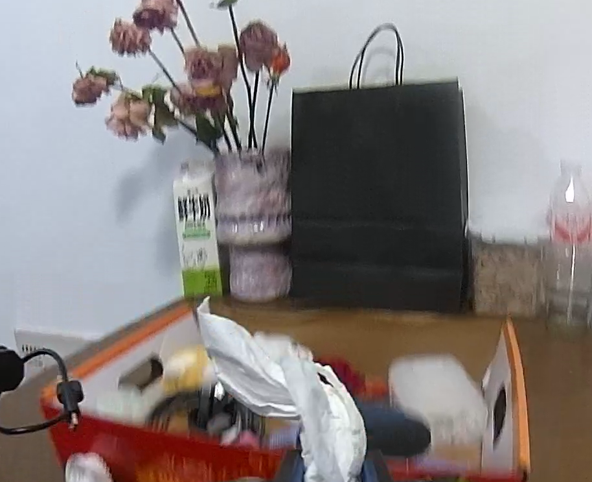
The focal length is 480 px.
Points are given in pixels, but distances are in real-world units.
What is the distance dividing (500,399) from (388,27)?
0.612m

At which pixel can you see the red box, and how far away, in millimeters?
(517, 398), 265 millimeters

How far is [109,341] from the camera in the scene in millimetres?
642

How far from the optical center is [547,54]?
634 mm

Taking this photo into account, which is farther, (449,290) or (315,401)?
(449,290)

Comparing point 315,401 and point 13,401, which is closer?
point 315,401

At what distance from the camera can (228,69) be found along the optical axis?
65.1cm

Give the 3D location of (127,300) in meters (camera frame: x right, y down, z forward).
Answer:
(-0.386, 0.124, 1.056)

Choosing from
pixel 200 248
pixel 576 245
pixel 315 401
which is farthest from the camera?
pixel 200 248

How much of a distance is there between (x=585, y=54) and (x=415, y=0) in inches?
10.91

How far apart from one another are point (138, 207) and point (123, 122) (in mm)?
337

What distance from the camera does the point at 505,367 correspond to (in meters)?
0.341

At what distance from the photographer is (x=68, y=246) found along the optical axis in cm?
111.2

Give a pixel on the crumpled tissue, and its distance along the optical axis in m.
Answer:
[306, 398], 0.126 m

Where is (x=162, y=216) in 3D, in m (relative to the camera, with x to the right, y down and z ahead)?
(-0.275, -0.058, 0.974)

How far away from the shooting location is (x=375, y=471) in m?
0.105

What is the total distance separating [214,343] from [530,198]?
0.669 metres

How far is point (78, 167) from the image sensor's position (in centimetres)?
105.5

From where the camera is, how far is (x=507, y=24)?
65.1 cm

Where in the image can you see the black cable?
[70, 396]
